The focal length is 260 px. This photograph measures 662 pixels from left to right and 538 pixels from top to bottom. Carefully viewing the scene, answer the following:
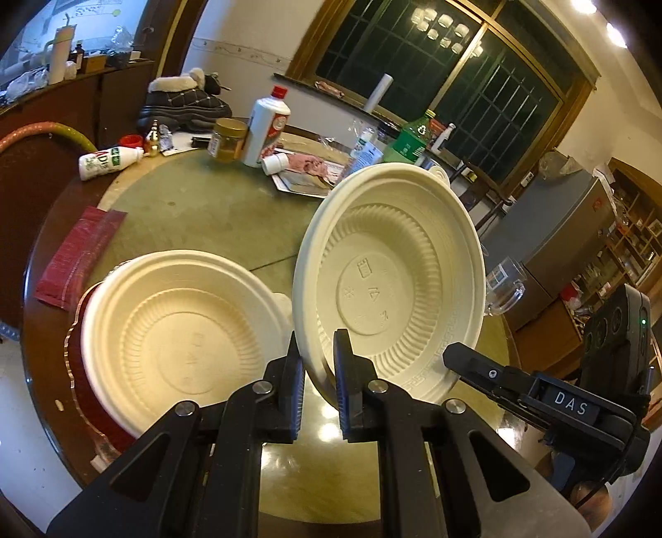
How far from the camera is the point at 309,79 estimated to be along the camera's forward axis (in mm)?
1331

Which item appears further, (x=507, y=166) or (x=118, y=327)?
(x=507, y=166)

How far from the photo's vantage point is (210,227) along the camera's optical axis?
0.379 meters

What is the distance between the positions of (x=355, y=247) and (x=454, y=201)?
7.3cm

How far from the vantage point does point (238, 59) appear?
1197 millimetres

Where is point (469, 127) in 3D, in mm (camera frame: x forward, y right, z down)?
(1438, 1126, -1076)

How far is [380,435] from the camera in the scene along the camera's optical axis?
0.062 meters

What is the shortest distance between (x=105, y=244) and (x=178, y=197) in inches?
6.35

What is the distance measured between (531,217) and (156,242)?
1.948 meters

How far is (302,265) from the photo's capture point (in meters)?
0.100

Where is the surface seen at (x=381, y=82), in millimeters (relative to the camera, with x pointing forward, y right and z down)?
(1229, 390, -1176)

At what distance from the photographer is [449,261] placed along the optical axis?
0.548ft

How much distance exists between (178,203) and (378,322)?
380 mm

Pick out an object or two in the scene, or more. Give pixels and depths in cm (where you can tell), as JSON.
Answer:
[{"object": "jar", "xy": [226, 139], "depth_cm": 43.3}, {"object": "cream disposable bowl", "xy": [389, 286], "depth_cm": 16.7}, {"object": "red cloth", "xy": [79, 257]}, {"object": "red scalloped plate", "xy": [83, 381]}]

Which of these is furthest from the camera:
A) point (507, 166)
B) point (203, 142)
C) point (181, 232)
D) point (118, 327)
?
point (507, 166)

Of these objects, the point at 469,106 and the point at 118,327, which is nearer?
the point at 118,327

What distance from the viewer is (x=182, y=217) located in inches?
14.35

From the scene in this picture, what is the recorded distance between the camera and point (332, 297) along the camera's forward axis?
0.147 metres
